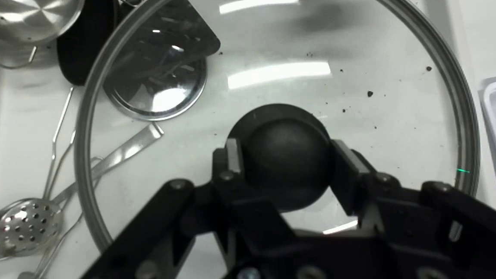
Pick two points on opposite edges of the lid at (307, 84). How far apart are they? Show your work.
Actual size ≈ 23.8 cm
Edge pixels: (77, 120), (457, 62)
Size in the image = sqrt((457 - 77)^2 + (120 - 62)^2) = 384 px
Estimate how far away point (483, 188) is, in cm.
30.4
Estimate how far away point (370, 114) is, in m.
0.316
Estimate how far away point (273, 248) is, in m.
0.082
